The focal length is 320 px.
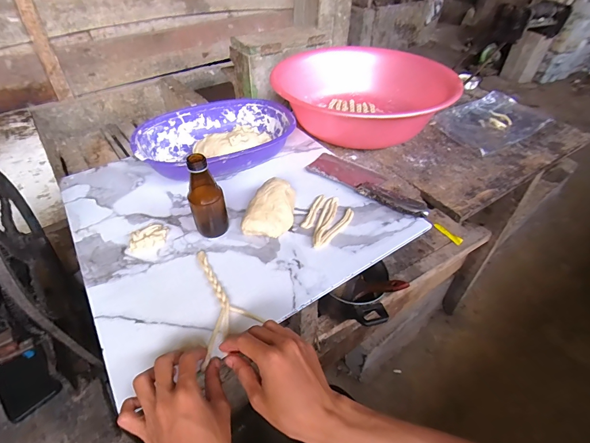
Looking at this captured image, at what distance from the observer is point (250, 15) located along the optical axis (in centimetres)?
180.6

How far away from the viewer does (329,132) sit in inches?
27.22

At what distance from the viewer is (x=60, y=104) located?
138.3 cm

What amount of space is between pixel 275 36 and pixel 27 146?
3.011ft

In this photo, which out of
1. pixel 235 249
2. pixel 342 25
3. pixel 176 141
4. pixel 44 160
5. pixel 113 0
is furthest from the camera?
pixel 342 25

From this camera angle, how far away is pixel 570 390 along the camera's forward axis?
48.28 inches

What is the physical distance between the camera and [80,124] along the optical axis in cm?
143.9

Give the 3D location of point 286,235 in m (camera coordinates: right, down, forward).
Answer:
(-0.014, 0.022, 0.514)

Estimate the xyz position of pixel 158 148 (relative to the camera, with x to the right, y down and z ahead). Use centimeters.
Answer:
(-27.8, -14.8, 65.7)

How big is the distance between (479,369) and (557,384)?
11.04 inches

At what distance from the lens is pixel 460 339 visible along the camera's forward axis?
4.355 feet

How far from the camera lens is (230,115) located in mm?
717

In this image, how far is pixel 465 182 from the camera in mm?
645

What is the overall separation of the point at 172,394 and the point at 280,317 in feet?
0.506

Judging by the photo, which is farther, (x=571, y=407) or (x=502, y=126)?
(x=571, y=407)

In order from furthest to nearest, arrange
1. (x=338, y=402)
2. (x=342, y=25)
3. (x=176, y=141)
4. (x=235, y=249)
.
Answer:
1. (x=342, y=25)
2. (x=176, y=141)
3. (x=235, y=249)
4. (x=338, y=402)

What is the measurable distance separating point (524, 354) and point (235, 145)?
1440 millimetres

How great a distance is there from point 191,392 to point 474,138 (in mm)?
778

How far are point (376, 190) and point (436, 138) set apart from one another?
306 millimetres

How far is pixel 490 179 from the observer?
2.128ft

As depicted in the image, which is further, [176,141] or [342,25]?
[342,25]

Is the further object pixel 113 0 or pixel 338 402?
pixel 113 0

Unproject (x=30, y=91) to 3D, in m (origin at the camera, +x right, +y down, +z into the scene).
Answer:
(-1.087, -0.536, 1.327)
